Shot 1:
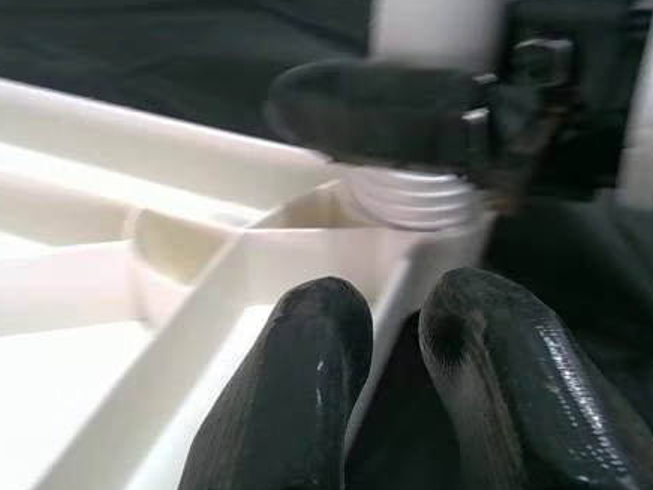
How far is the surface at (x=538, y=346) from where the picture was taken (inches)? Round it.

Roughly 3 in

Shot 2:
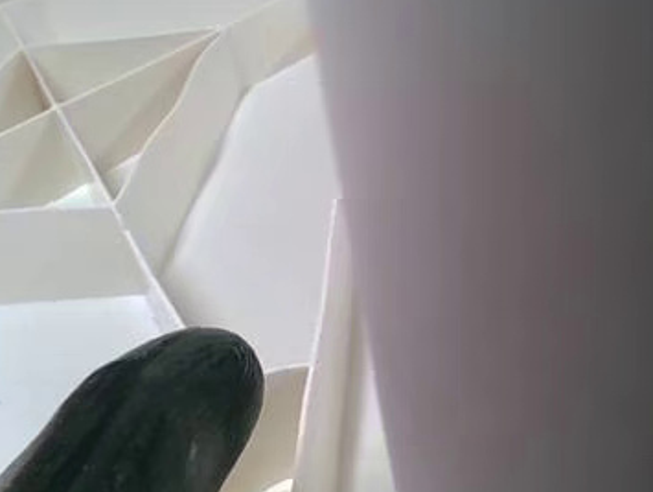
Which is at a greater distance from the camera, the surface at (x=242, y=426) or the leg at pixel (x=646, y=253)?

The surface at (x=242, y=426)

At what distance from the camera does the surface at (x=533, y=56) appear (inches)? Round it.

Roughly 2 in

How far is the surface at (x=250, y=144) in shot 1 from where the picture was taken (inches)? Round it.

Roughly 8 in

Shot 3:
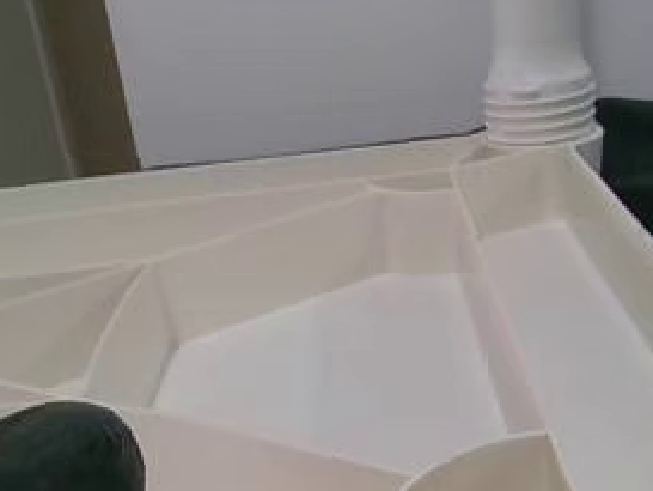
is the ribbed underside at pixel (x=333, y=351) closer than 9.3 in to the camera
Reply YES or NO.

NO

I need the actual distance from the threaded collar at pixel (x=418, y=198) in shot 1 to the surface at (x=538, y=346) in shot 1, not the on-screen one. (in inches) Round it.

Roughly 4 in

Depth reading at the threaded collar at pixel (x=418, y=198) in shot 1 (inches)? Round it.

Roughly 7 in

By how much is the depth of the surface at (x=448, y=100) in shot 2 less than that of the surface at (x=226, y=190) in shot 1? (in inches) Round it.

6 in

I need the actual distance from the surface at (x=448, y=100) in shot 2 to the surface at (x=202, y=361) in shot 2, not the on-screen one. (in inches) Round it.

Roughly 2 in

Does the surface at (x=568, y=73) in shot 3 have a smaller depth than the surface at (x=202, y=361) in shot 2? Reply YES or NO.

NO

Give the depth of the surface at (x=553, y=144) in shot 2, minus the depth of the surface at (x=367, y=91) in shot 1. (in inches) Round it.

-4 in

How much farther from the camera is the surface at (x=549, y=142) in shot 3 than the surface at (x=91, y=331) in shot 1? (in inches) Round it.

12 in

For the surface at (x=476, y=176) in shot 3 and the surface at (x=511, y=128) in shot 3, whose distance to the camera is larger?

The surface at (x=511, y=128) in shot 3

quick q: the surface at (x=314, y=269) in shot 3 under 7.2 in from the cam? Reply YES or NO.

NO

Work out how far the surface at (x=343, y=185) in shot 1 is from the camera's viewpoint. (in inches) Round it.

Roughly 7 in

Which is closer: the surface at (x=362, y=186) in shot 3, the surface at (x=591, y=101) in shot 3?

The surface at (x=362, y=186) in shot 3

